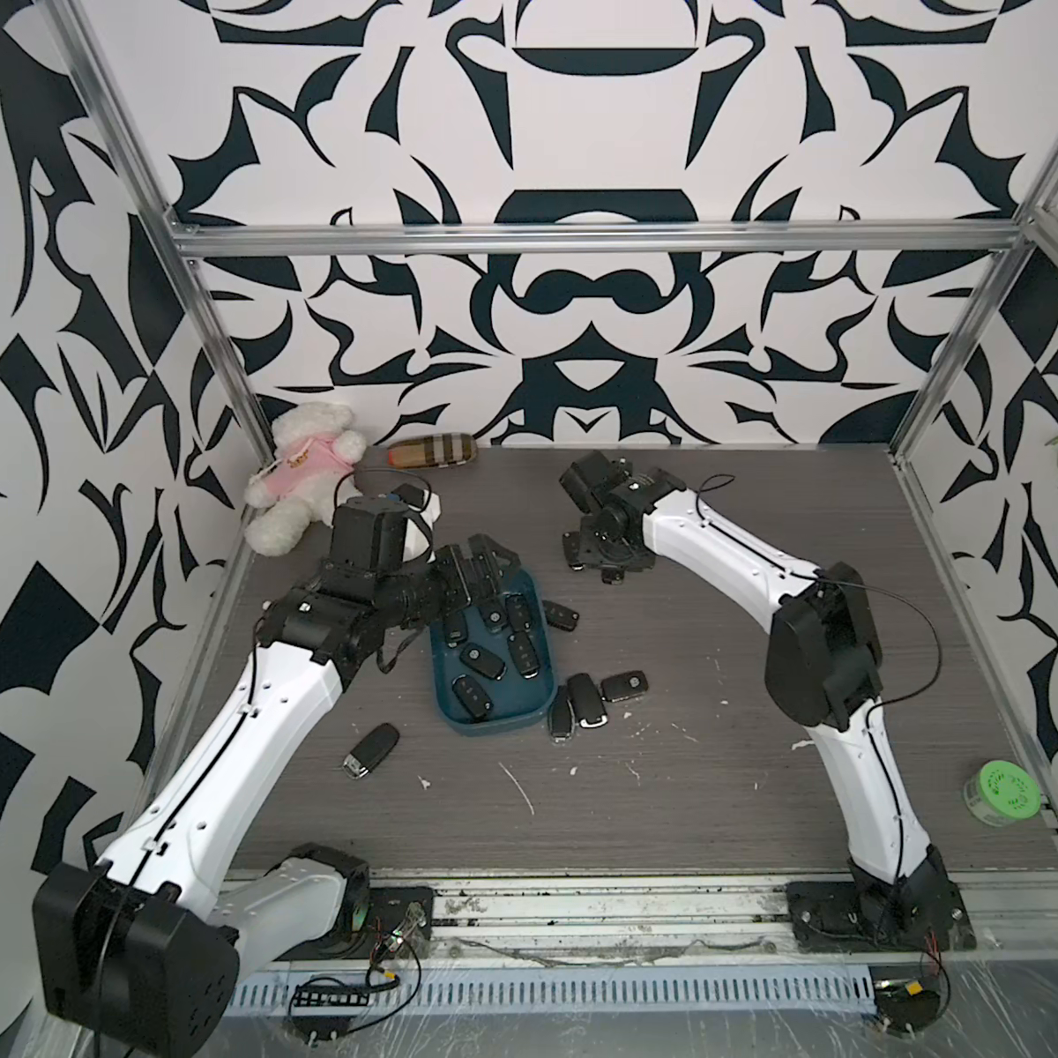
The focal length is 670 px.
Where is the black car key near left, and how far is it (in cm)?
(377, 748), 87.0 cm
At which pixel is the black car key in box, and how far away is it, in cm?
(520, 622), 98.0 cm
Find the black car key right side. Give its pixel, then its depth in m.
(523, 644), 0.960 m
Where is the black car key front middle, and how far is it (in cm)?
(591, 711), 90.2 cm
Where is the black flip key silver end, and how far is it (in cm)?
(561, 723), 89.5 cm
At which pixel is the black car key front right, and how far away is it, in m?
(631, 685), 0.924 m
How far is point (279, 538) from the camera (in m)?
0.99
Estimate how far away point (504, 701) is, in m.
0.92
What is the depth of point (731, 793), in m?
0.85
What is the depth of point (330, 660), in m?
0.51
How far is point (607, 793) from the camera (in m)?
0.84
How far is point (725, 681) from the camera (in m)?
0.94
